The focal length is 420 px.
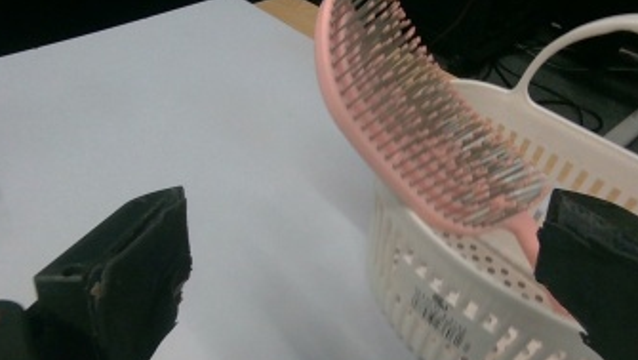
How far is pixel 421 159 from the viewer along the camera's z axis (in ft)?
0.534

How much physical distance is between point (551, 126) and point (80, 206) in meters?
0.302

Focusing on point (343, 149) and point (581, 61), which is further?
point (581, 61)

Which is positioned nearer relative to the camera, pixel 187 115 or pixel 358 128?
pixel 358 128

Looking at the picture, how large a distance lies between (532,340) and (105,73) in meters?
0.427

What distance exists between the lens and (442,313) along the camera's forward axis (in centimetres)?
17.2

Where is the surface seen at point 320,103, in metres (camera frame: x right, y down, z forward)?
(0.002, -0.071, 0.389)

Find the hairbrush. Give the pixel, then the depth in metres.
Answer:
(414, 120), 0.164 metres

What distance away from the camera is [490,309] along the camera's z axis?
5.84 inches

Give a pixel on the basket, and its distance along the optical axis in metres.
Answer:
[478,330], 0.160 metres

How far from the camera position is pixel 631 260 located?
68 mm

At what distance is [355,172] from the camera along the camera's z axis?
0.325m

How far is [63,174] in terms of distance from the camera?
0.313 meters

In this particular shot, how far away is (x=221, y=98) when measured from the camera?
39.0cm

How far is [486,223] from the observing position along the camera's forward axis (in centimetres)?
17.1

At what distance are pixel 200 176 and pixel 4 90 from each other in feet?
0.757

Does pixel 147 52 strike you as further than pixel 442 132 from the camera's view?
Yes

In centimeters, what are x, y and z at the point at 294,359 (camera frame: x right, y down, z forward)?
(-1.3, 9.6, 22.0)

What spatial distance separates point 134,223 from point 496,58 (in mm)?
1827
